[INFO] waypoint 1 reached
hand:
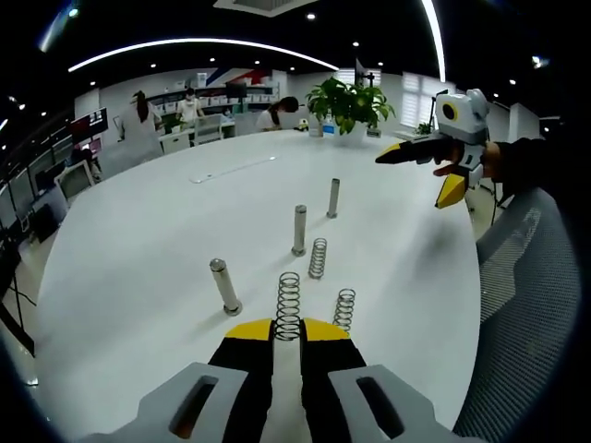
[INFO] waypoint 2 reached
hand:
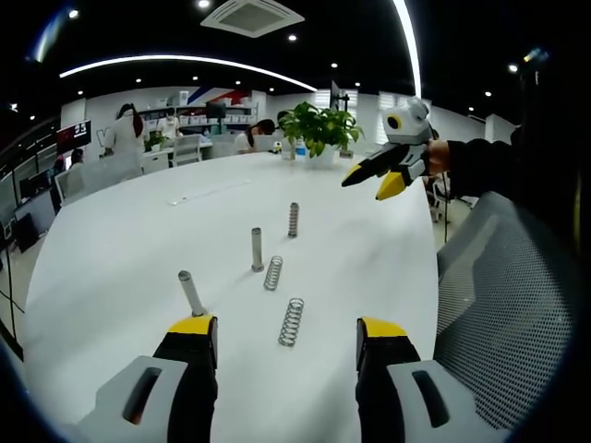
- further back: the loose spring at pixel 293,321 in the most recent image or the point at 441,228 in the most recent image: the point at 441,228 in the most recent image
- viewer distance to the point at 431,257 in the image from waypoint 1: 0.21 m
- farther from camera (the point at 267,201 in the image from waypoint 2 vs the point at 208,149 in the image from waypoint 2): the point at 208,149 in the image from waypoint 2
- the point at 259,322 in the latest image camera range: 0.18 m
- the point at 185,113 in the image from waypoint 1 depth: 3.22 m
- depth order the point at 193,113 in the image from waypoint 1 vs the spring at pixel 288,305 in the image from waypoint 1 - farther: the point at 193,113 in the image from waypoint 1
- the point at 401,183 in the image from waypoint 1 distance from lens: 0.44 m
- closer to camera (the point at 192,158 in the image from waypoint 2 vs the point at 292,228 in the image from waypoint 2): the point at 292,228 in the image from waypoint 2
